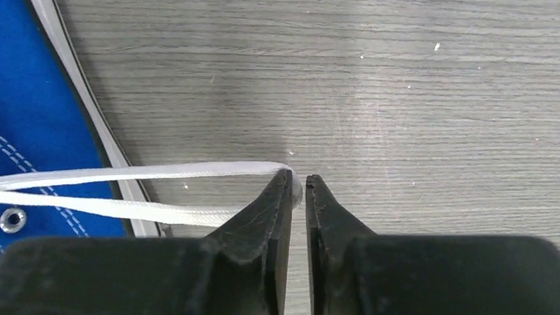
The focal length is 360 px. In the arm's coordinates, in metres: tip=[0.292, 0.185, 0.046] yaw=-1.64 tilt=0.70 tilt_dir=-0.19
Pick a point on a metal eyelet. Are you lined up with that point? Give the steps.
Metal eyelet: pixel (13, 218)
Spot straight below the gripper: (291, 161)
Error right in the image ≈ -0.111 m
Error up in the image ≈ -0.011 m
Image right, in the arm's axes = (cos(yaw), sin(yaw)) = (cos(-1.64), sin(-1.64)) = (-0.069, -0.998)
Image up, in the arm's axes = (-sin(yaw), cos(yaw)) = (0.998, -0.069)
Move = error right · image right + error up · image up = -0.111 · (-0.069, -0.998) + (-0.011) · (0.998, -0.069) = (-0.003, 0.112) m
New position = tip + move = (0.292, 0.185) + (-0.003, 0.112) = (0.289, 0.297) m
Distance to move = √((-0.003)² + 0.112²) = 0.112 m
Lined up (within 0.02 m)? 0.112 ≥ 0.02, so no
